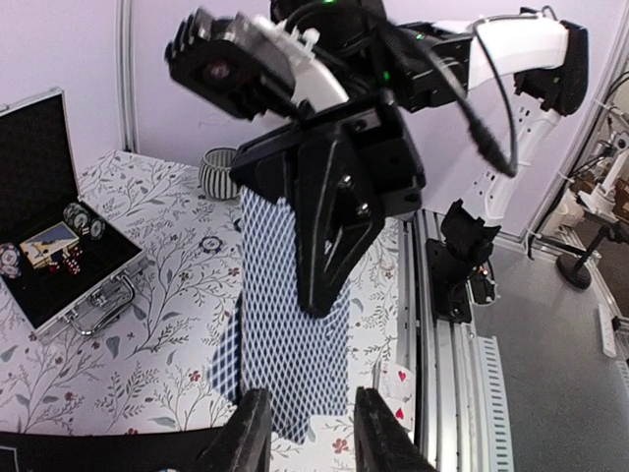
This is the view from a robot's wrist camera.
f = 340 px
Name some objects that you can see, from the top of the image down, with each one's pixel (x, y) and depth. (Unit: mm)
small picture card: [39, 250]; 401 mm
black open briefcase: [61, 278]; 397 mm

